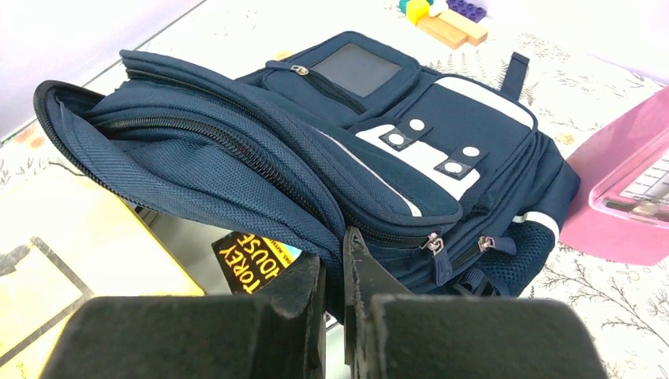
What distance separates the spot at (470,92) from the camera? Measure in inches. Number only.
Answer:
14.1
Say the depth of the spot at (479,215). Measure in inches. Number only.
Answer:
10.6
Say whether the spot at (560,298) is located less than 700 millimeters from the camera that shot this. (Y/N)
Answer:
Y.
